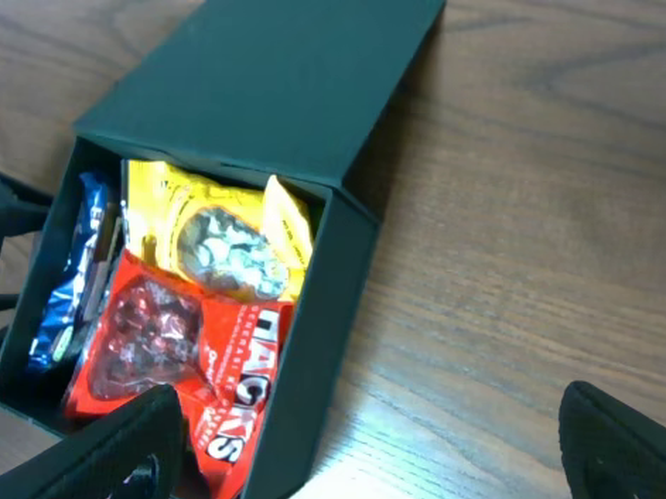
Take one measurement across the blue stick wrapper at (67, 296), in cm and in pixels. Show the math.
True size ≈ 13.1 cm
Opposite edges: (46, 371), (101, 180)
Size in pixels = √((101 - 46)² + (371 - 180)²) = 199 px
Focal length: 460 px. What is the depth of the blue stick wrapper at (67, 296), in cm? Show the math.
Distance = focal length · true size / size in pixels = 460 · 13.1 / 199 = 30.3 cm
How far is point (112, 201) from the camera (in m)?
0.305
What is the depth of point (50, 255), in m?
0.298
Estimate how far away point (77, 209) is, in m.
0.304
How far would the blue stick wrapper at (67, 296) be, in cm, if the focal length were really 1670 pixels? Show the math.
Distance = focal length · true size / size in pixels = 1670 · 13.1 / 199 = 109.9 cm
